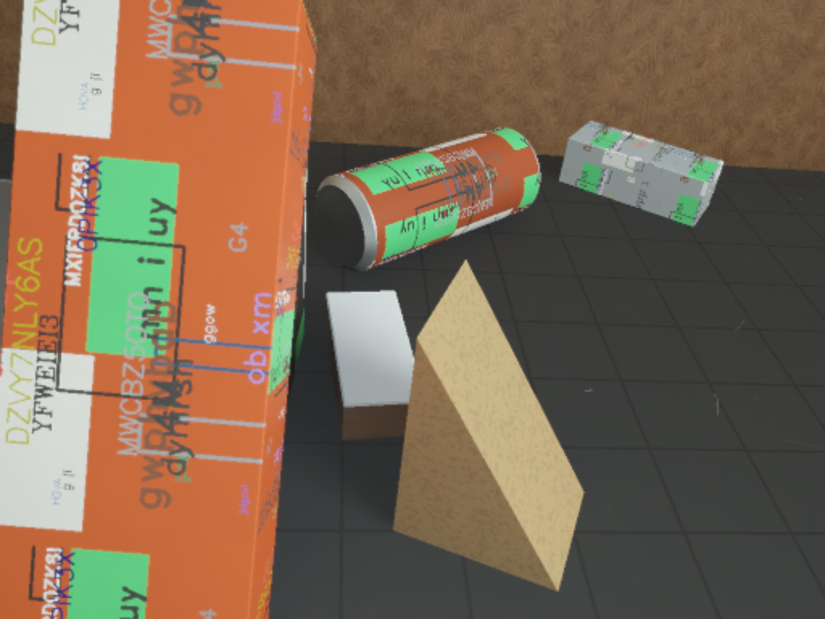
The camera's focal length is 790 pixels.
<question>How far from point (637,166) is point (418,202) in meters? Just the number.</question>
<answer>0.174</answer>
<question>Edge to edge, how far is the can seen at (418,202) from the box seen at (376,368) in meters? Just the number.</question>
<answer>0.030</answer>
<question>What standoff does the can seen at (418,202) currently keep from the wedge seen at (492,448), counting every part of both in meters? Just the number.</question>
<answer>0.113</answer>
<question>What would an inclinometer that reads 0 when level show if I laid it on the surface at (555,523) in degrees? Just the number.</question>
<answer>55</answer>
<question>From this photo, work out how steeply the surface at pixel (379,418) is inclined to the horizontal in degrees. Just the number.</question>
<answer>90</answer>
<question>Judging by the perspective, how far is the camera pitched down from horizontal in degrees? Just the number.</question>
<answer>36</answer>
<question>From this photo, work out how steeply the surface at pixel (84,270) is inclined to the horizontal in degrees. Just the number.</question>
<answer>57</answer>
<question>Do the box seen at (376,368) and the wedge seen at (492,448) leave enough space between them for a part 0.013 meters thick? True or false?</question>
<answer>false</answer>
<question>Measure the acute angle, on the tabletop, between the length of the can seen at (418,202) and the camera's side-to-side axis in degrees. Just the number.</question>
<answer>41</answer>
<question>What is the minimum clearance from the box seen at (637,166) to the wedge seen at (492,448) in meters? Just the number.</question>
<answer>0.253</answer>
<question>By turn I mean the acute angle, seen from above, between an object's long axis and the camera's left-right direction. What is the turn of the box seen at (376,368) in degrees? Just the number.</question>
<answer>80</answer>
